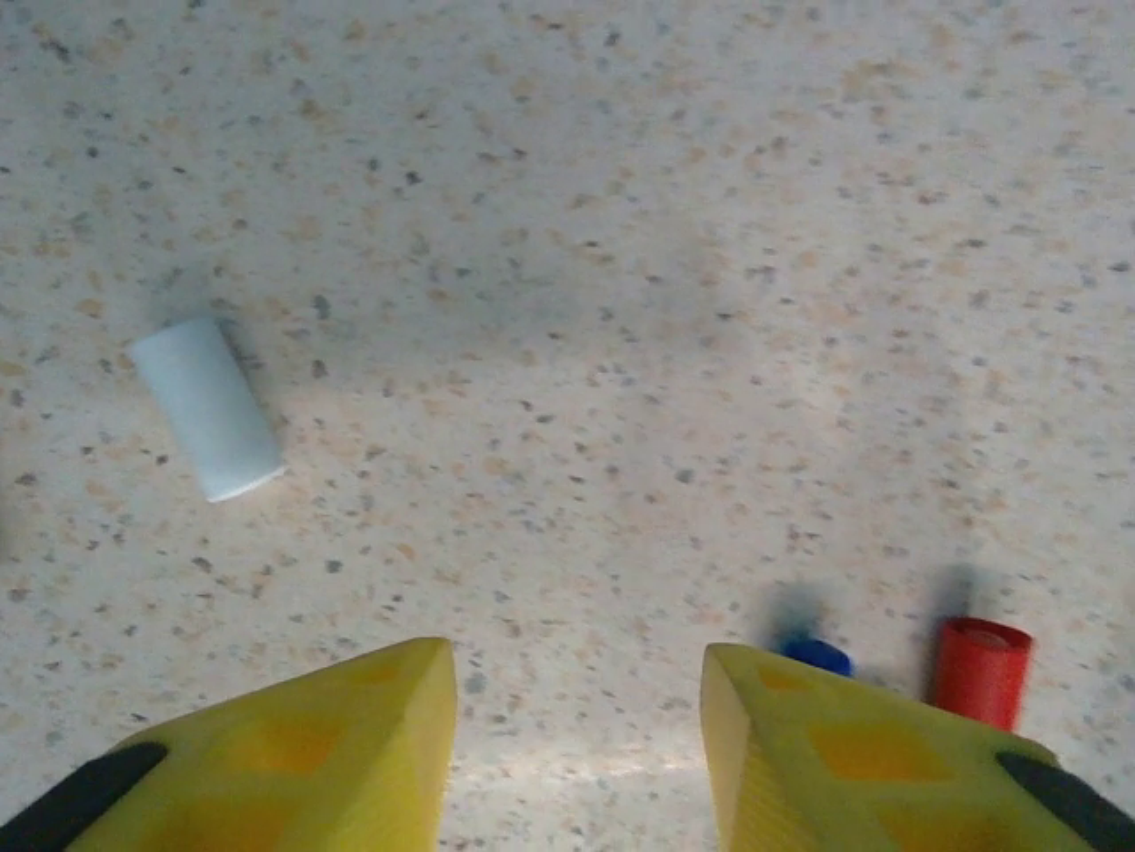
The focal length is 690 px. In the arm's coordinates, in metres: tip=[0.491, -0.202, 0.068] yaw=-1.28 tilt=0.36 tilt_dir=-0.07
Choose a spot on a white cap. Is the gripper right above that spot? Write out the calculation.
White cap: at (208, 409)
Going straight down, the gripper lands at: (545, 557)
Error right in the picture ≈ -0.061 m
Error up in the picture ≈ 0.033 m
Picture right, in the arm's axes = (cos(yaw), sin(yaw)) = (cos(-1.28), sin(-1.28)) = (0.287, -0.958)
Picture up, in the arm's axes = (-sin(yaw), cos(yaw)) = (0.958, 0.287)
Move = error right × picture right + error up × picture up = -0.061 × (0.287, -0.958) + 0.033 × (0.958, 0.287) = (0.014, 0.068) m
Goal = tip + move = (0.491, -0.202) + (0.014, 0.068) = (0.505, -0.134) m
Length of the move = √(0.014² + 0.068²) = 0.069 m
Lined up (within 0.02 m)? 0.069 ≥ 0.02, so no
